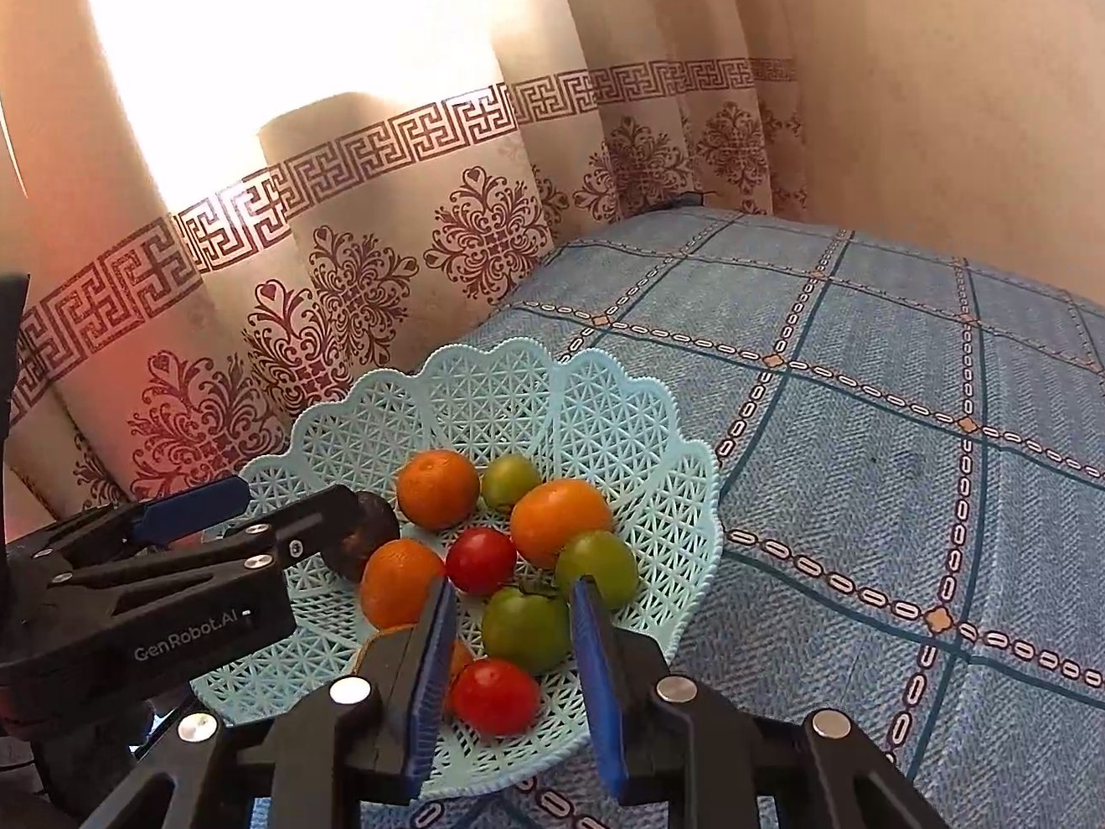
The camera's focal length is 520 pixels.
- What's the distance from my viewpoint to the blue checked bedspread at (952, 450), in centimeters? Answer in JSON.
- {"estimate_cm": 19.6}
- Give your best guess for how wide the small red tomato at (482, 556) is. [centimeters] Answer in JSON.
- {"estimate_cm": 2.7}
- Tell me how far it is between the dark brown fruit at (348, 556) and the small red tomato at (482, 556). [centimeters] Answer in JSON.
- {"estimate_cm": 6.7}
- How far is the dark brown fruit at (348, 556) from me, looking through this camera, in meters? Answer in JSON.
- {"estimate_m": 0.225}
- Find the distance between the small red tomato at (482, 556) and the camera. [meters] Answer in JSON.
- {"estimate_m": 0.204}
